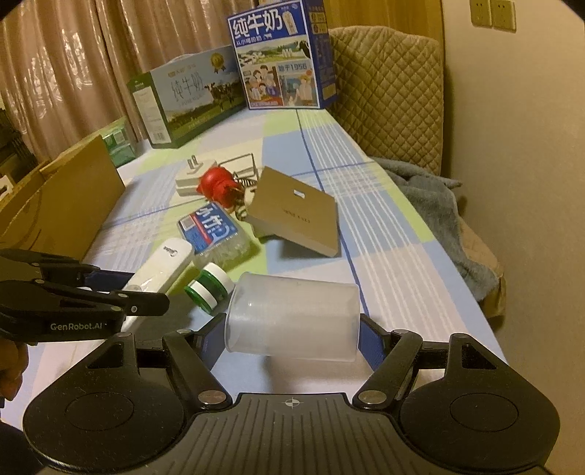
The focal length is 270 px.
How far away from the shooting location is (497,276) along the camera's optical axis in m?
0.545

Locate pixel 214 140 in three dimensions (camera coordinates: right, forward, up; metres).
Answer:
(-0.172, 0.548, 0.245)

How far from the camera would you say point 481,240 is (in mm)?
626

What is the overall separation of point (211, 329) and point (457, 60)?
94.6cm

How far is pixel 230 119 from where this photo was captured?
0.642 metres

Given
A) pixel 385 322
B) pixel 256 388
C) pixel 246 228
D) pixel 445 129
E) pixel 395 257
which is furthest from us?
pixel 445 129

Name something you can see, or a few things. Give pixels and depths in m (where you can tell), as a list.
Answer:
- clear plastic cup (292,316)
- cardboard box (55,204)
- tan flat box (296,217): 0.255 m

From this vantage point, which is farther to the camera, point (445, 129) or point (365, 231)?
point (445, 129)

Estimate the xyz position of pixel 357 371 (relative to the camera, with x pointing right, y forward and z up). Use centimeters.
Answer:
(4.5, 17.3, -8.2)

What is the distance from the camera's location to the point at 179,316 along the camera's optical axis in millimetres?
232

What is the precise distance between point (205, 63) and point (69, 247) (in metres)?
0.526

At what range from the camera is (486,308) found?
23.69 inches

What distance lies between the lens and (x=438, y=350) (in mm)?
81

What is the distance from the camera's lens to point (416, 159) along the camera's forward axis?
769 millimetres

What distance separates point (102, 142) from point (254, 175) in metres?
0.312

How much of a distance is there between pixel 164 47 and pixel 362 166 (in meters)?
1.513

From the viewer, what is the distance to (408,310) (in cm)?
19.8

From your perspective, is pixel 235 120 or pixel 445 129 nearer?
pixel 235 120
